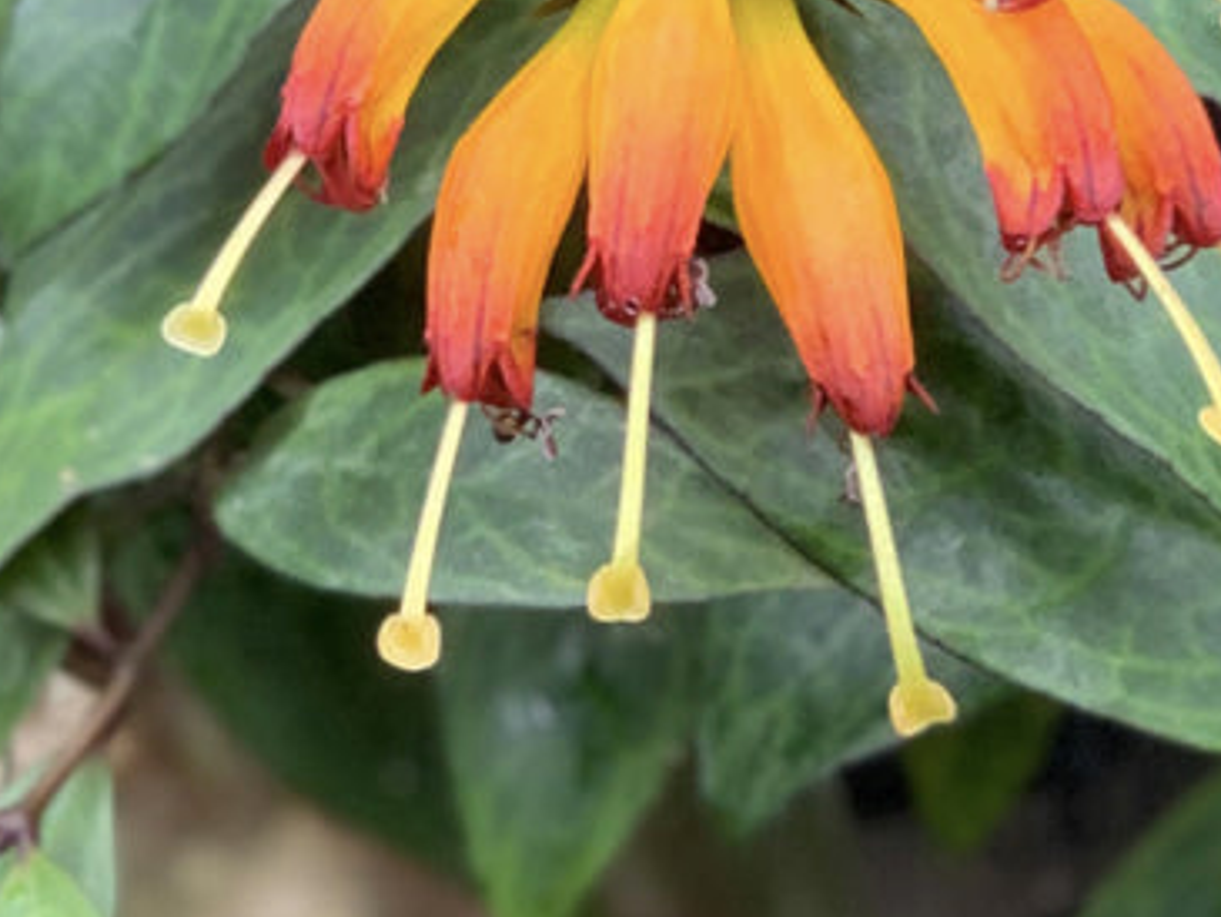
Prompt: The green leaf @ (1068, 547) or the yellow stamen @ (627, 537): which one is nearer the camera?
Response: yellow stamen

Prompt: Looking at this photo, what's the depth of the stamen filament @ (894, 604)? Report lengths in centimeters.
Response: 27.4

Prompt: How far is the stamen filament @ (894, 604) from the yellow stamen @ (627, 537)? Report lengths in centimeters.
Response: 2.4

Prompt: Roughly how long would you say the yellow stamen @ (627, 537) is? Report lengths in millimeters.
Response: 26

